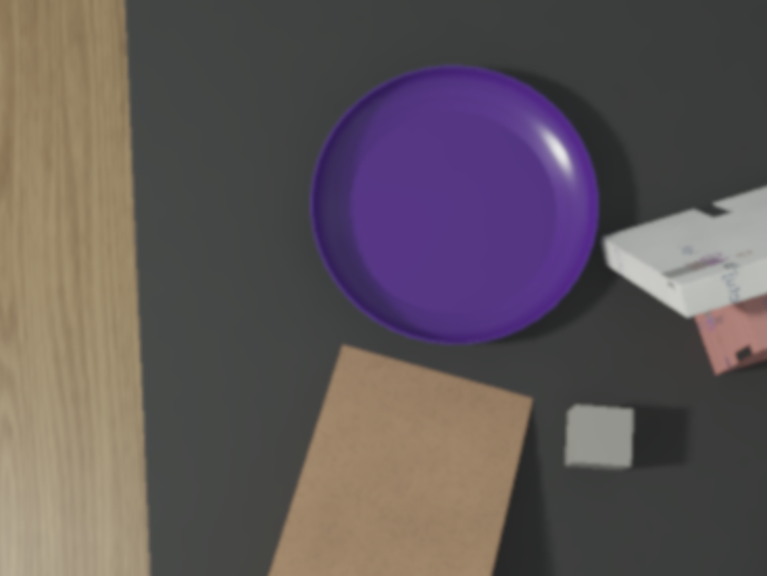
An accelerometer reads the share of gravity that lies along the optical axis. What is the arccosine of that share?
12 deg.
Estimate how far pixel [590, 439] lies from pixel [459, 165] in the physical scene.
19 cm.
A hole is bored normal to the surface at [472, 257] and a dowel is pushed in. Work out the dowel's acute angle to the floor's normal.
0 deg.
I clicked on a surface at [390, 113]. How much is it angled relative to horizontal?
29 deg.
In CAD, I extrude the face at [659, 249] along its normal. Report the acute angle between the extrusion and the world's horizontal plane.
25 deg.
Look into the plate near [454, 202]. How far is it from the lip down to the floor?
2 cm.
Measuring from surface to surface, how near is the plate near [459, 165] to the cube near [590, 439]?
6 cm.
